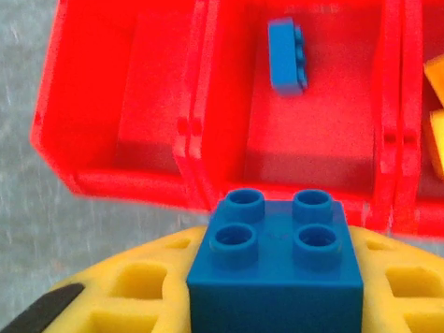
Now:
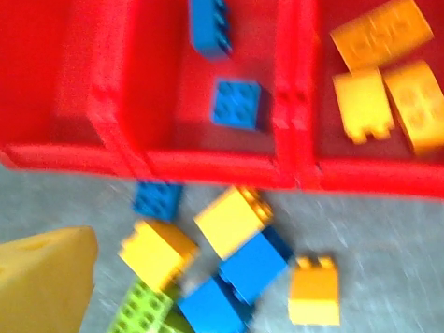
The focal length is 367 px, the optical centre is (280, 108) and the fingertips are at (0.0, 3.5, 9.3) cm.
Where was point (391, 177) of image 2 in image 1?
out of view
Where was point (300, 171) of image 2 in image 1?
[396, 215]
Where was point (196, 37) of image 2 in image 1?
[274, 72]
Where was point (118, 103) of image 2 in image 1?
[202, 139]
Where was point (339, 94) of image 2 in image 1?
[437, 133]
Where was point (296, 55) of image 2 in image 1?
[401, 95]
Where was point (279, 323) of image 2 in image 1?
out of view
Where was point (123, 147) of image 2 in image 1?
[203, 181]
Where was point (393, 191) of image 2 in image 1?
out of view
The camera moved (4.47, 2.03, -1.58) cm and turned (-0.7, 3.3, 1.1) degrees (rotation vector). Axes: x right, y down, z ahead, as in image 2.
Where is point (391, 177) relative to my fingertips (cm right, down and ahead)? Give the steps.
In image 1: out of view, so can't triangulate
Estimated depth ≈ 22.8 cm
Right of the camera = (x - centre x) * depth / focal length = (391 - 280) * 22.8 / 367 = 6.9 cm
Down from the camera = (y - centre y) * depth / focal length = (177 - 108) * 22.8 / 367 = 4.3 cm
From the fingertips = (right, down, depth) - fingertips = (6.9, 4.3, 22.8) - (0.0, 3.5, 9.3) = (6.9, 0.8, 13.5) cm
If I closed now, would that point be between the fingertips? no
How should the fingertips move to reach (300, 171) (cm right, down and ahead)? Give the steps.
In image 1: (396, 215)
Lens distortion: small
Corrected for the turn = (396, 215) rotated by (0.7, -3.3, -1.1) degrees = (375, 206)
Shift in x = 375 - 300 = 75 px
Pixels from centre = 375 - 280 = 95 px
Depth = (focal length * move right - pixels from centre * move ahead) / shift = (367 * 4.47 - 95 * (-1.58)) / 75 = (1640.49 - (-150.1)) / 75 = 1790.59 / 75 = 23.9 cm
Right of the camera = (x - centre x) * depth / focal length = (300 - 280) * 23.9 / 367 = 1.3 cm
Down from the camera = (y - centre y) * depth / focal length = (171 - 108) * 23.9 / 367 = 4.1 cm
From the fingertips = (right, down, depth) - fingertips = (1.3, 4.1, 23.9) - (0.0, 3.5, 9.3) = (1.3, 0.6, 14.6) cm
If I closed now, would that point be between the fingertips? no
